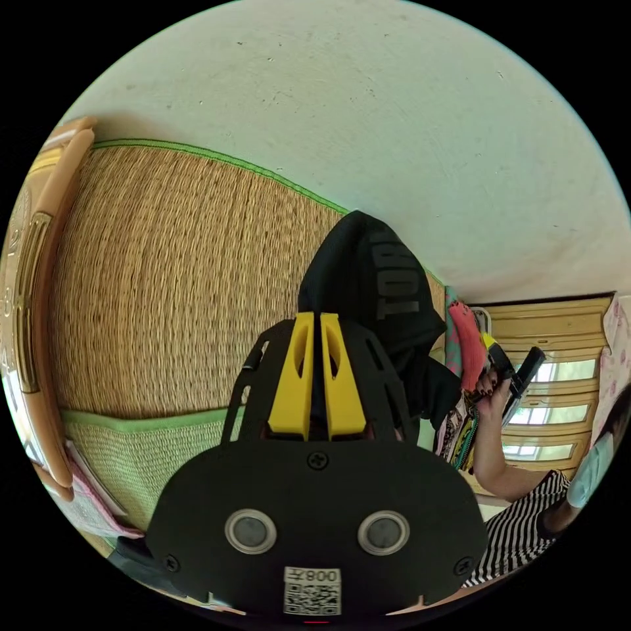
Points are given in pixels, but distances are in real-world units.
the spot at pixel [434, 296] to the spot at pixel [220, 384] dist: 25.6 inches
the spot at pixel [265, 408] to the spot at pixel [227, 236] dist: 6.3 inches
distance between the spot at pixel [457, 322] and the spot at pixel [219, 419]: 31.1 inches
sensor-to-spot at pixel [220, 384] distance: 5.9 inches
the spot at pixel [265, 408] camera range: 2.6 inches
